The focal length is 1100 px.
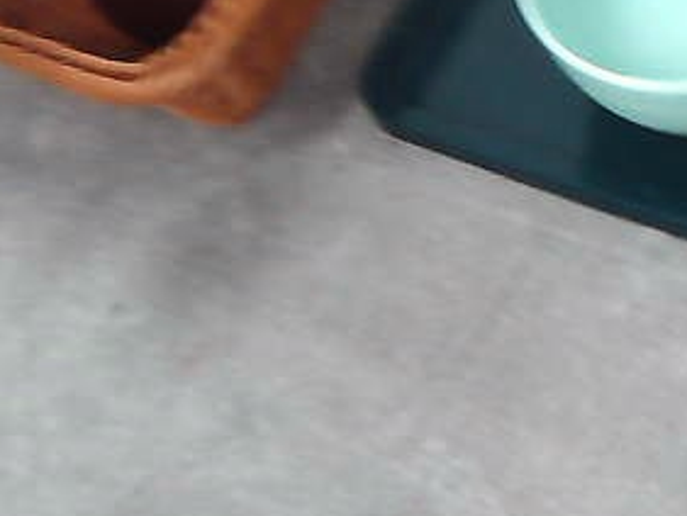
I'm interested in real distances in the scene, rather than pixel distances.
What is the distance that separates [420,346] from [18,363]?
0.163m

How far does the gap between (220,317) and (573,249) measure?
0.131 meters

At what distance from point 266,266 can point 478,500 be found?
0.126 metres

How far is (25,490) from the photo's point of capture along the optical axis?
401mm

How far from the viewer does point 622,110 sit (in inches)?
13.12

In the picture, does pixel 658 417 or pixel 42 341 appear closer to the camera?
pixel 658 417

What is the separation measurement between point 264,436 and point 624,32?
0.183 m

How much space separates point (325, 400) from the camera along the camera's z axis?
370 millimetres

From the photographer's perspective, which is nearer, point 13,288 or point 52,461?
point 52,461

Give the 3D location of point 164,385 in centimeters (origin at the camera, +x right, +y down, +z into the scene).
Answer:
(-6.4, 4.6, 39.9)

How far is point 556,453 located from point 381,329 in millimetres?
79

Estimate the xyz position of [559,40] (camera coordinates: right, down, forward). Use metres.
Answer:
(0.066, -0.066, 0.340)

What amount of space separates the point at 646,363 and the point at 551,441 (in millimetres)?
38

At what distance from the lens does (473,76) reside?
0.412 m

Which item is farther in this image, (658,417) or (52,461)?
(52,461)

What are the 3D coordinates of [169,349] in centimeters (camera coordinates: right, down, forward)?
(-6.3, 3.4, 40.7)

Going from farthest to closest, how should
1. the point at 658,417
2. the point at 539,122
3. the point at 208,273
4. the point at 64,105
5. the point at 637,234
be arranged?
the point at 64,105 → the point at 208,273 → the point at 539,122 → the point at 637,234 → the point at 658,417

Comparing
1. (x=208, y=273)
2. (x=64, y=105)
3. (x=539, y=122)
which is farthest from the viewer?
(x=64, y=105)

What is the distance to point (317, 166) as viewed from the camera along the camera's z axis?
0.423 meters

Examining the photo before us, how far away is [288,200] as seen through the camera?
420 millimetres

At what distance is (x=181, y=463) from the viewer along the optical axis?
38.0 cm

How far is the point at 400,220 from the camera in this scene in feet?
1.297

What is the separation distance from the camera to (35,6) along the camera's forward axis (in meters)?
0.516
